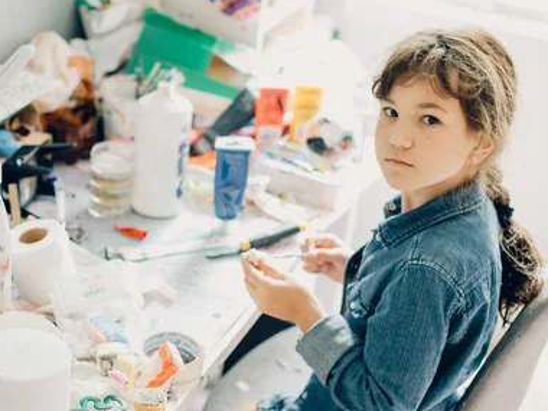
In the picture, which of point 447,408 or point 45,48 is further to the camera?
point 45,48

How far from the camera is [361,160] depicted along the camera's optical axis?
172 cm

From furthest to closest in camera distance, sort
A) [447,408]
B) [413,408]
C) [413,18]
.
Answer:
1. [413,18]
2. [447,408]
3. [413,408]

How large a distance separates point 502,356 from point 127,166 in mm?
716

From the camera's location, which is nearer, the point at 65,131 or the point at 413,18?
the point at 65,131

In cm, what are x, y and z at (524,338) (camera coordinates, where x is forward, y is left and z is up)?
(108, -31, -17)

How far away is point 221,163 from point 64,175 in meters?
0.32

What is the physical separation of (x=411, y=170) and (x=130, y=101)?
2.40 feet

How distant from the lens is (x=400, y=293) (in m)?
1.01

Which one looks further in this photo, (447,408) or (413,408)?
(447,408)

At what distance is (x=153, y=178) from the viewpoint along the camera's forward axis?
1.43 m

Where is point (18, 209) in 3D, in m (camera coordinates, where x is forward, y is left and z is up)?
(1.32, 0.40, -0.01)

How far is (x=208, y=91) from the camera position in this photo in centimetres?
173

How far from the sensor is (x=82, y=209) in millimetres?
1463

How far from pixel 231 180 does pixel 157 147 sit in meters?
0.14

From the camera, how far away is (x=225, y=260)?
1.38 metres

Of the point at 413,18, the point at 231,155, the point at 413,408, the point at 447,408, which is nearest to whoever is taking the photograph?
the point at 413,408

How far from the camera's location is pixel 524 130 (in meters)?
2.15

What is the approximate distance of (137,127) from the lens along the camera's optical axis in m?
1.43

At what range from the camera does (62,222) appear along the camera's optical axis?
1.39 m

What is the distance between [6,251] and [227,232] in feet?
1.49

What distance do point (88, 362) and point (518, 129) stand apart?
4.63 feet

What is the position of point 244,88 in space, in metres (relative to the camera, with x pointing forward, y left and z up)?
(1.72, 0.06, 0.23)
